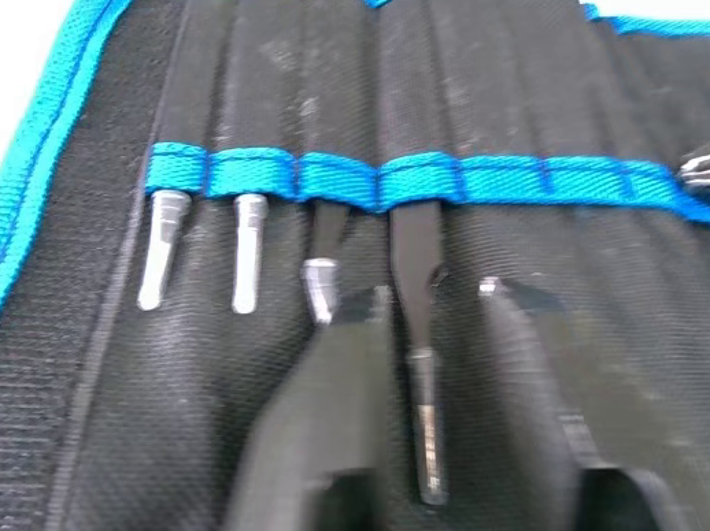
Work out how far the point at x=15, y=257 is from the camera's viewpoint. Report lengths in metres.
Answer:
0.100 metres
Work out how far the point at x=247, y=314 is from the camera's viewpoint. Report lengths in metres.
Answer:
0.101 metres
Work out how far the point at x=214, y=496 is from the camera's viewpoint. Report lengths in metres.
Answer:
0.083 metres
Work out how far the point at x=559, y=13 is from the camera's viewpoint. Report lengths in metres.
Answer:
0.172 metres
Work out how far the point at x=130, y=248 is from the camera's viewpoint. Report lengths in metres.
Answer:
0.105 metres
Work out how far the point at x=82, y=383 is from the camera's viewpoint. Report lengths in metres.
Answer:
0.090 metres
